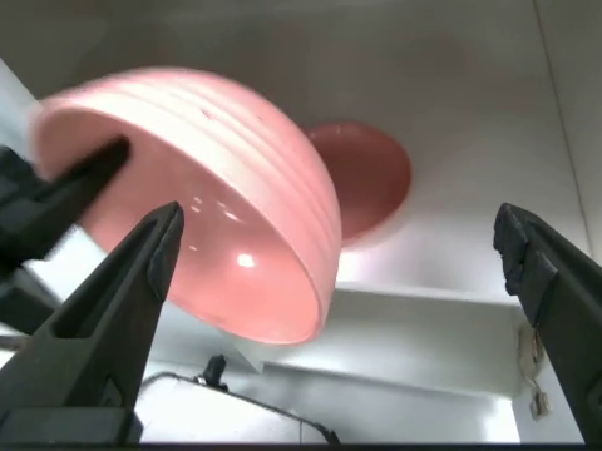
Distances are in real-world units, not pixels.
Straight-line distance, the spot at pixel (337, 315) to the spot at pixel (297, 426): 198 mm.
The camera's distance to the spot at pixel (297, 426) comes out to 466 mm.
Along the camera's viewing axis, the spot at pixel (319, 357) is 608 mm out.
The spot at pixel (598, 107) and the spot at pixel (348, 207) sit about 224 mm from each other.
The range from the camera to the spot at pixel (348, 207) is 395 mm.
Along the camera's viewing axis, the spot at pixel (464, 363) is 551 mm out.
